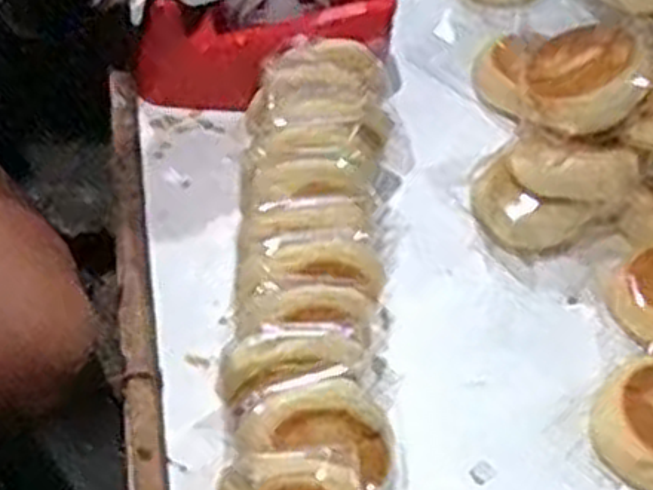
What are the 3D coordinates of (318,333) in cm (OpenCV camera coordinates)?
(-0.6, 5.5, 66.5)

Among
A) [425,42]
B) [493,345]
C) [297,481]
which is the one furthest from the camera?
[425,42]

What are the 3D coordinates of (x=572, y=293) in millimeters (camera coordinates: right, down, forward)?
(186, 37, 831)

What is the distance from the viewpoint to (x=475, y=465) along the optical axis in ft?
2.400

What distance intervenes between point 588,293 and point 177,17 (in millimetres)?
382

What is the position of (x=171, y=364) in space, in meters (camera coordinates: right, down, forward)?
(-0.108, 0.083, 0.730)

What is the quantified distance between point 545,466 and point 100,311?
12.89 inches

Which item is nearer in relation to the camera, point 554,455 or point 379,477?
point 379,477

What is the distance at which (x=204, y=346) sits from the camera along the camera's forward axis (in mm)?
748

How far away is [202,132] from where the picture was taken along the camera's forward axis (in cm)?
86.1

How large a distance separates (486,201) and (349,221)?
15.9 cm

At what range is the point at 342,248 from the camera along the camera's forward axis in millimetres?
713

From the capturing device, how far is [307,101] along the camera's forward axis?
0.783 m

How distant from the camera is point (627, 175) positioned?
32.16 inches

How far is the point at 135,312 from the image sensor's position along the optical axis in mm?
739

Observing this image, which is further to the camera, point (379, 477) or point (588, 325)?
point (588, 325)

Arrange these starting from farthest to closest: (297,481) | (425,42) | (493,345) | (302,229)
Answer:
(425,42)
(493,345)
(302,229)
(297,481)

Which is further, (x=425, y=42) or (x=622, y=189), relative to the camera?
(x=425, y=42)

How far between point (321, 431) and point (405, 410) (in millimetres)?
114

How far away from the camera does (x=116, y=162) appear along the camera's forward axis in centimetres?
84.5

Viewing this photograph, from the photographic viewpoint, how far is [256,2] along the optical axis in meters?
0.836

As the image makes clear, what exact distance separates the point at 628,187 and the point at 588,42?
0.398 feet

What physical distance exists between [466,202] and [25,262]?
13.78 inches
